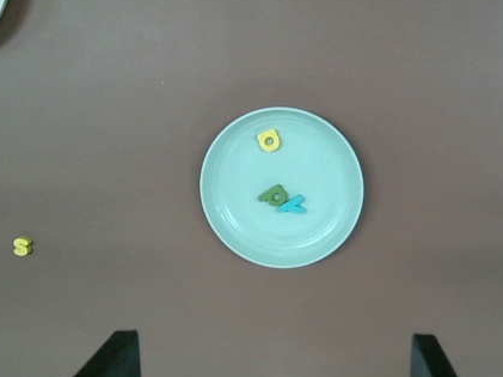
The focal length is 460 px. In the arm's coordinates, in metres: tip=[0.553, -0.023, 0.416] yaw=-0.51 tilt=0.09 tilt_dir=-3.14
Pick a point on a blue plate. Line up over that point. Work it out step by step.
Blue plate: at (313, 164)
Where the gripper would land: (323, 170)
Offset right in the image ~ -0.012 m
Offset up in the image ~ 0.007 m
Image right, in the arm's axes = (cos(yaw), sin(yaw)) = (cos(-0.51), sin(-0.51)) = (0.873, -0.488)
Image up, in the arm's axes = (-sin(yaw), cos(yaw)) = (0.488, 0.873)
Move = offset right * image right + offset up * image up = -0.012 * (0.873, -0.488) + 0.007 * (0.488, 0.873) = (-0.007, 0.012) m
New position = tip + move = (0.553, -0.023) + (-0.007, 0.012) = (0.546, -0.011) m
Length of the move = sqrt((-0.007)**2 + 0.012**2) = 0.014 m
Lined up before moving (within 0.02 m)? 0.014 < 0.02, so yes
